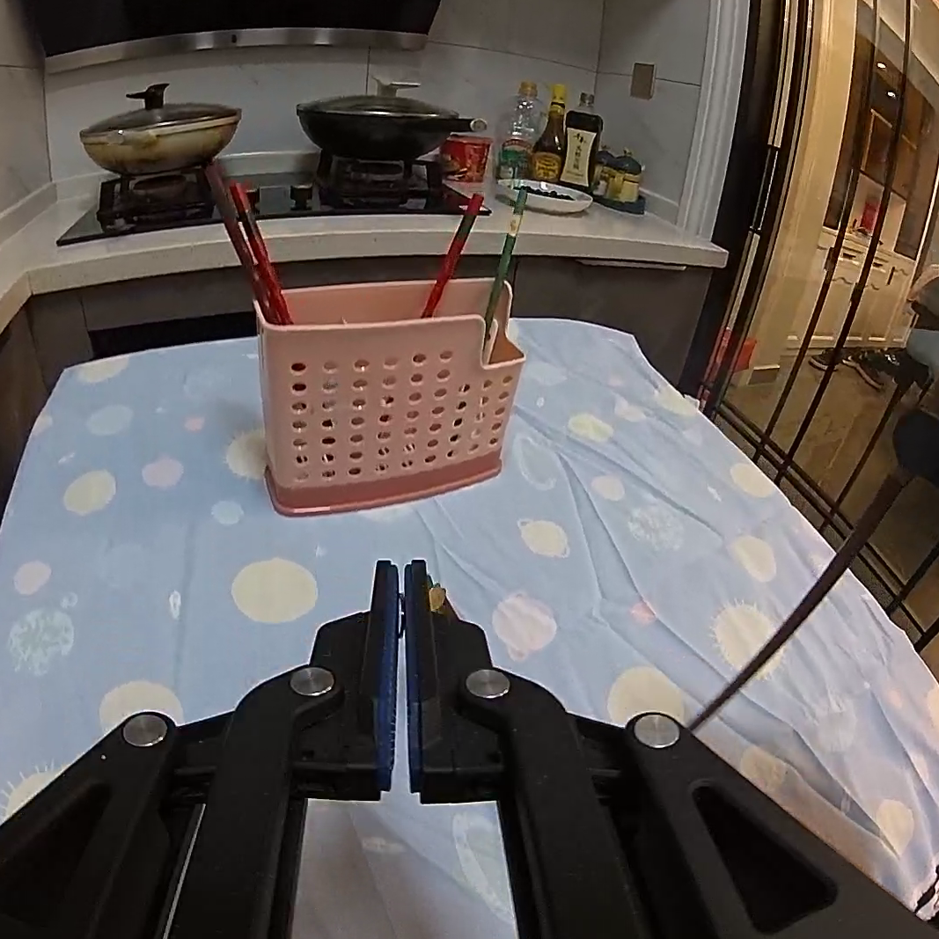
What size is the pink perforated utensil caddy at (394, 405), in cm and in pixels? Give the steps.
Actual span ≈ 16.1 cm
Endpoints: (387, 282), (400, 502)
Span in the image = √((400 − 387)² + (502 − 282)²) = 220 px
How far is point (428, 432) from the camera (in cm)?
38.1
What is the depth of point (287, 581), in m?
0.334
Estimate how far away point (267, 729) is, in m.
0.068
